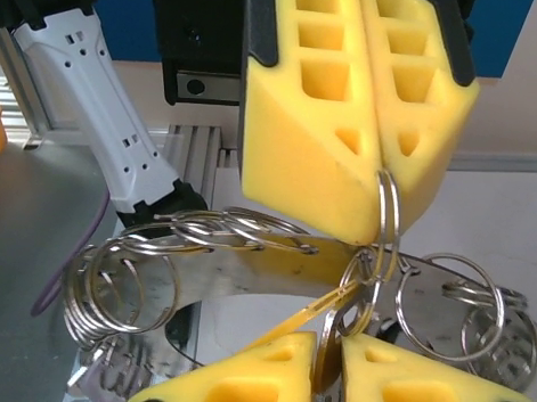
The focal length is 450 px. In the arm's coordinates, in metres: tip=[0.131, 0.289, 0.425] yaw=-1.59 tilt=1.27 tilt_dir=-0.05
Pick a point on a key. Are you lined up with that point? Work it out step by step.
Key: at (328, 375)
Where the gripper would land, going straight down: (330, 352)
Error right in the picture ≈ -0.001 m
Error up in the picture ≈ -0.006 m
Picture right, in the arm's axes = (cos(yaw), sin(yaw)) = (cos(-1.59), sin(-1.59)) = (-0.019, -1.000)
Picture up, in the arm's axes = (-sin(yaw), cos(yaw)) = (1.000, -0.019)
Move = error right × picture right + error up × picture up = -0.001 × (-0.019, -1.000) + (-0.006) × (1.000, -0.019) = (-0.006, 0.001) m
New position = tip + move = (0.131, 0.289) + (-0.006, 0.001) = (0.125, 0.290) m
Length of the move = √((-0.006)² + 0.001²) = 0.006 m
Lined up (within 0.02 m)? 0.006 < 0.02, so yes
